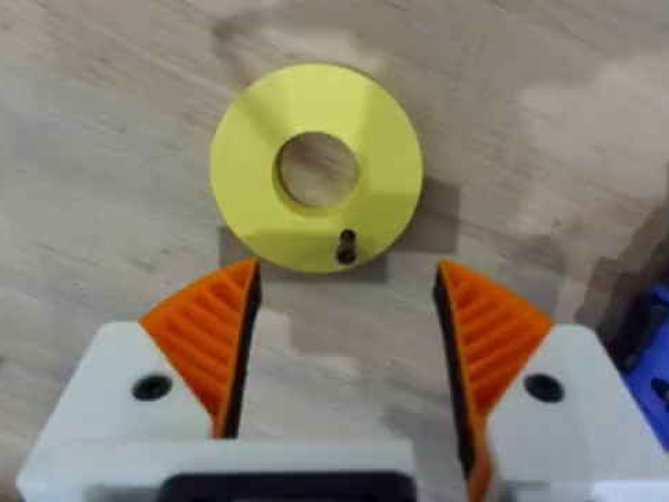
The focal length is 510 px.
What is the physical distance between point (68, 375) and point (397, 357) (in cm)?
17.7

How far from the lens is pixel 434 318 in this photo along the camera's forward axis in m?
0.25

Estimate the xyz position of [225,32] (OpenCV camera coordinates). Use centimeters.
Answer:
(-4.5, -8.9, 20.8)

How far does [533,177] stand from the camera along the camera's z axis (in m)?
0.23

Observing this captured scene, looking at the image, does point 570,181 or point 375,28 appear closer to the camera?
point 375,28

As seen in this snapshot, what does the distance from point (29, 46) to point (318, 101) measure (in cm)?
12.5

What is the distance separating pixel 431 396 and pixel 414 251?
0.09 metres

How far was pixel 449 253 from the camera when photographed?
0.24 m

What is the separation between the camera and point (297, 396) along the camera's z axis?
0.905 feet

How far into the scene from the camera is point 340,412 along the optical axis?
279mm

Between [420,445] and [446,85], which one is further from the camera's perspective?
[420,445]

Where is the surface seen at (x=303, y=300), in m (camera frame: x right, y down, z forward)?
(-0.016, 0.025, 0.253)

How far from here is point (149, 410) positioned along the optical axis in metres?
0.14

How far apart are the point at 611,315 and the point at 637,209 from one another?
0.179 ft

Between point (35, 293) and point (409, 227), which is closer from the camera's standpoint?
point (409, 227)

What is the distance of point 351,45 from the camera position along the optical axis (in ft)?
0.68

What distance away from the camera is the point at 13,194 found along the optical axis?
23.8 centimetres

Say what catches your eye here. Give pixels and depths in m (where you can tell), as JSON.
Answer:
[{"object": "small dark screw", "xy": [346, 250], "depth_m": 0.215}, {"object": "flat yellow ring", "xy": [317, 165]}]
